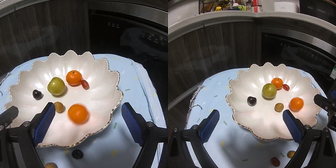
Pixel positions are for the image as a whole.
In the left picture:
- width across the green fruit located at column 55, row 86: 4.5 cm
- the dark cherry located at column 37, row 94 depth value: 25.0 cm
- the small brown fruit located at column 59, row 106 depth value: 22.1 cm
- the dark fruit located at column 77, row 154 or the white scalloped plate located at column 103, row 67 nearer camera: the dark fruit
- range to the small red tomato located at column 84, row 84: 27.3 cm
